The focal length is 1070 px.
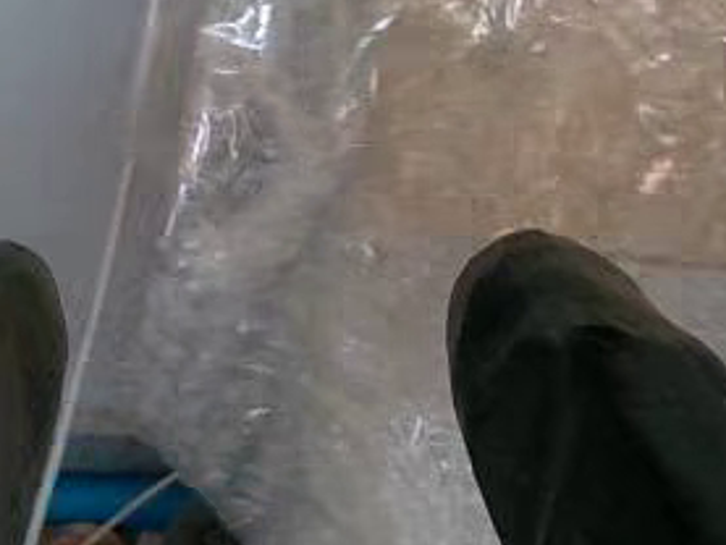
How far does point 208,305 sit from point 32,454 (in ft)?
0.30

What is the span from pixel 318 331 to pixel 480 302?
0.07m

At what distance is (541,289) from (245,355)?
0.10 metres

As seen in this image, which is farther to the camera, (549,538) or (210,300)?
(210,300)

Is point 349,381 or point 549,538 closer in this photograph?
point 549,538

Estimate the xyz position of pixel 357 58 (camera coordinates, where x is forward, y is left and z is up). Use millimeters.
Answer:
(148, 1, 29)

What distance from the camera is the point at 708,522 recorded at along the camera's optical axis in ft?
0.22

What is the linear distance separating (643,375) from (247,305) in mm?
109

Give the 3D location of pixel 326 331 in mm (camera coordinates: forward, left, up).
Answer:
(173, 6, -9)

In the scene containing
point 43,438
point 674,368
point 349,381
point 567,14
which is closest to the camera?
point 674,368

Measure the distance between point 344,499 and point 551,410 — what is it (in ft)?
0.37

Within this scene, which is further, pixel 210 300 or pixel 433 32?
pixel 210 300

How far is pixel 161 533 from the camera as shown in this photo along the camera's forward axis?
3.023 ft

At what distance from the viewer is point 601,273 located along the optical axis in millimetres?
94

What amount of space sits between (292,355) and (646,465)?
11.4cm

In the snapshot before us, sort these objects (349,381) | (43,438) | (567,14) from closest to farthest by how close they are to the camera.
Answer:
(43,438) → (567,14) → (349,381)

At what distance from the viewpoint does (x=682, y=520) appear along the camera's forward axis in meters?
0.07

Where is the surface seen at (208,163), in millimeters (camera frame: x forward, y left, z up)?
(164, 24, 17)

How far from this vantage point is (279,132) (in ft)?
0.51

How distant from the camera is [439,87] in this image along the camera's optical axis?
14.7 cm

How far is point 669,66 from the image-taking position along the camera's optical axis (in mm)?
142

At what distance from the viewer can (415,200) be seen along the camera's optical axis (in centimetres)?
15.5

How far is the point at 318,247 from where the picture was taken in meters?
0.16
